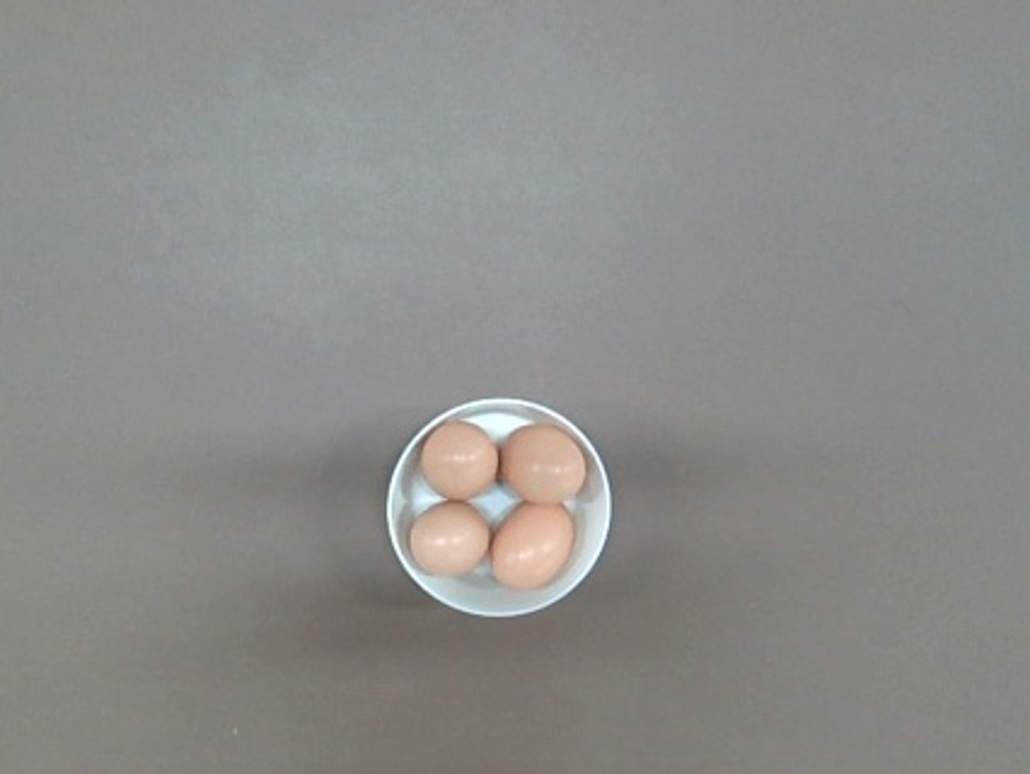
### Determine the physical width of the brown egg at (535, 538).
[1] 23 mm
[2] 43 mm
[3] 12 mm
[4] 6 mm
2

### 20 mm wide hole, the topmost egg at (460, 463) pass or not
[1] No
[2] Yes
1

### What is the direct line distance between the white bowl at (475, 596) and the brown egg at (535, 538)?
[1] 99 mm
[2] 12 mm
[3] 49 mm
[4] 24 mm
3

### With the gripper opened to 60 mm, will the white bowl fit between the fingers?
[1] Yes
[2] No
2

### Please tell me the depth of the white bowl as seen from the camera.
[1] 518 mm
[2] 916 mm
1

